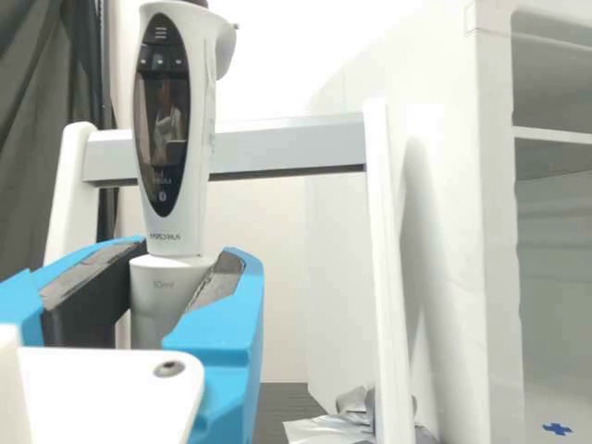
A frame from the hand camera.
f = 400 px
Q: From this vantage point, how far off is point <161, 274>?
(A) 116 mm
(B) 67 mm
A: (A)
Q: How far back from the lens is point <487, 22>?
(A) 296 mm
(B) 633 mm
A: (A)
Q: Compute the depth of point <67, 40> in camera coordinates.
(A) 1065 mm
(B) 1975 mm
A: (A)
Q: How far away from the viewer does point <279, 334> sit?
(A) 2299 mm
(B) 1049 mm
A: (B)
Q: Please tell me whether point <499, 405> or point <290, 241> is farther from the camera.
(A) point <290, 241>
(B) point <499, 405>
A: (A)
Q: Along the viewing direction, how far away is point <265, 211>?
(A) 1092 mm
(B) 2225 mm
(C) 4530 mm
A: (A)
